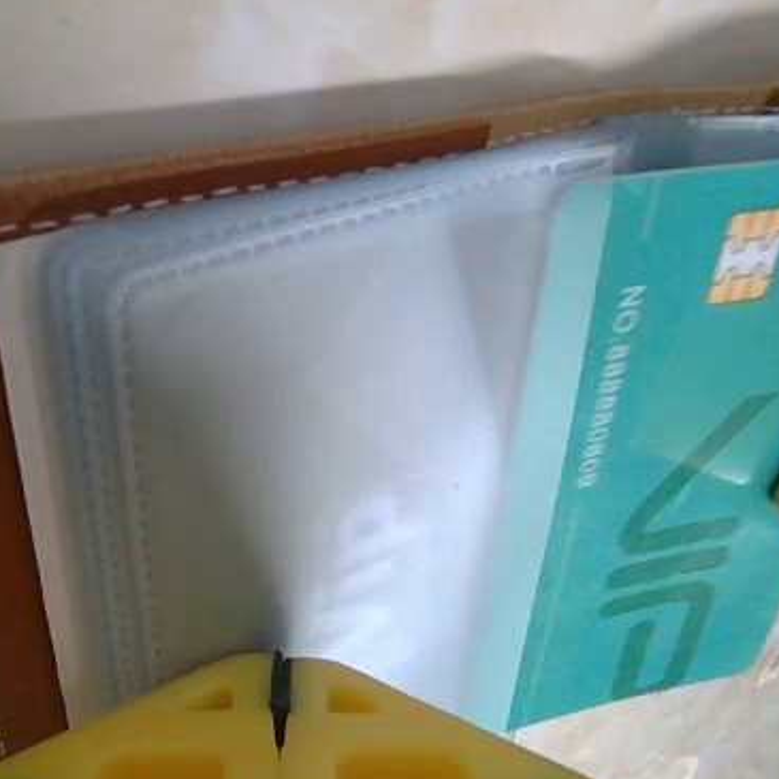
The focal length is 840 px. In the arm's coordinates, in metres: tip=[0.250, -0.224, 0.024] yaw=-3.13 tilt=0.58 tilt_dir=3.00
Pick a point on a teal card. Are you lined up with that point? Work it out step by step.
Teal card: pixel (722, 304)
Where the gripper would land: (229, 635)
Offset right in the image ~ 0.055 m
Offset up in the image ~ 0.037 m
Image right, in the arm's axes = (cos(yaw), sin(yaw)) = (cos(-3.13), sin(-3.13)) = (-1.000, -0.012)
Image up, in the arm's axes = (-sin(yaw), cos(yaw)) = (0.012, -1.000)
Move = offset right * image right + offset up * image up = 0.055 * (-1.000, -0.012) + 0.037 * (0.012, -1.000) = (-0.055, -0.038) m
New position = tip + move = (0.250, -0.224) + (-0.055, -0.038) = (0.195, -0.262) m
Distance to move = sqrt((-0.055)**2 + (-0.038)**2) = 0.067 m
Lined up (within 0.02 m)? 0.067 >= 0.02, so no
